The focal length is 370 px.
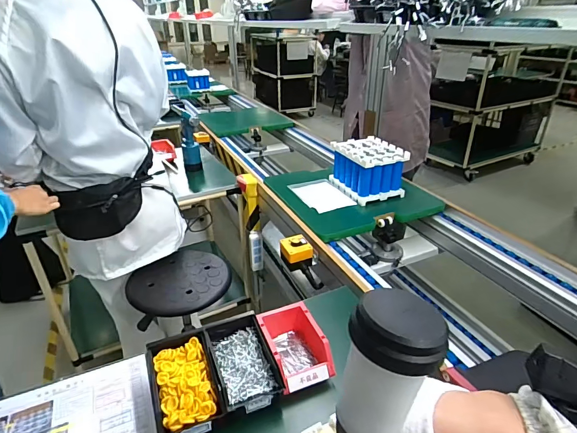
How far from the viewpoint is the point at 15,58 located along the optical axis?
0.783 m

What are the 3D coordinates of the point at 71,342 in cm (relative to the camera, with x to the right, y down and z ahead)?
(-86.4, 50.2, 146.1)

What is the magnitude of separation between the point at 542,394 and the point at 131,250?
107.5 centimetres

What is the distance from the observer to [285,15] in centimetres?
185.4

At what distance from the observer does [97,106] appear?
35.68 inches

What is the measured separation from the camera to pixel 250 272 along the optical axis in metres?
1.627

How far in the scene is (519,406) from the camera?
29.4 centimetres

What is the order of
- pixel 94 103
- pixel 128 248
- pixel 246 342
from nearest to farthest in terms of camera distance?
pixel 246 342 → pixel 94 103 → pixel 128 248

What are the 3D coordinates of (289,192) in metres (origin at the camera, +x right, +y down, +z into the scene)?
(0.004, -0.087, 1.319)

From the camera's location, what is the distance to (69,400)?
65.9 cm

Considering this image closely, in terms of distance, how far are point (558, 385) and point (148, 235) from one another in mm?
1060

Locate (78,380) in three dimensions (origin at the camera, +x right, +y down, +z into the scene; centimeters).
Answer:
(-40.5, 31.6, 70.6)

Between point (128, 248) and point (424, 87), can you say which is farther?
point (424, 87)

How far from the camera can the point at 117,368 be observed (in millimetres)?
725

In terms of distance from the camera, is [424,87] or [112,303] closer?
[112,303]

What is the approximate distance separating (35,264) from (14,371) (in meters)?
0.694

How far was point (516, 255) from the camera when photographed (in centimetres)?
100.7

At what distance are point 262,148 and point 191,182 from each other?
1.795 feet

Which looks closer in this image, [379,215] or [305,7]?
[379,215]

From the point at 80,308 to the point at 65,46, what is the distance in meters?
1.125

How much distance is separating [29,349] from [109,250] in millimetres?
1091

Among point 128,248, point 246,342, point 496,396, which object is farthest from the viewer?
point 128,248

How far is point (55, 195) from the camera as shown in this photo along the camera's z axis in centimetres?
96.2
